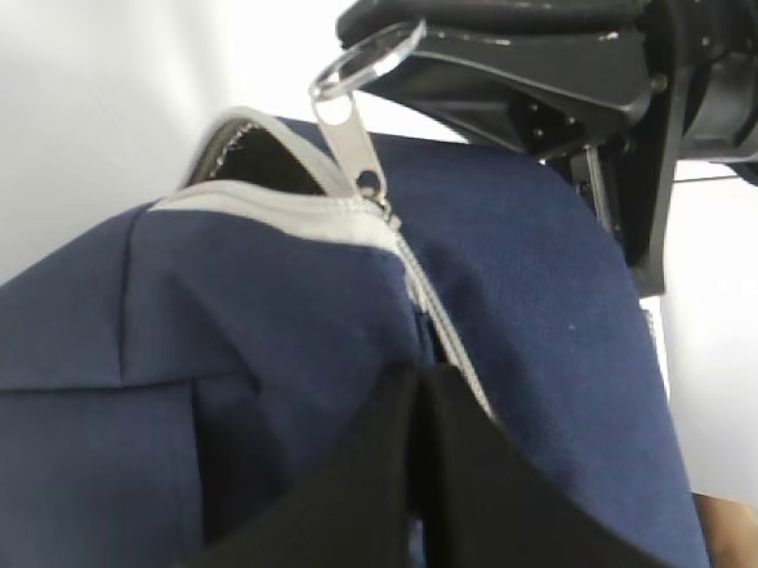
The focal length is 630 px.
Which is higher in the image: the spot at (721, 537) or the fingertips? the fingertips
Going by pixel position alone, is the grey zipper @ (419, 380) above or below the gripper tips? above
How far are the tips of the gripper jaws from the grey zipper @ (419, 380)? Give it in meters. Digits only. 0.020
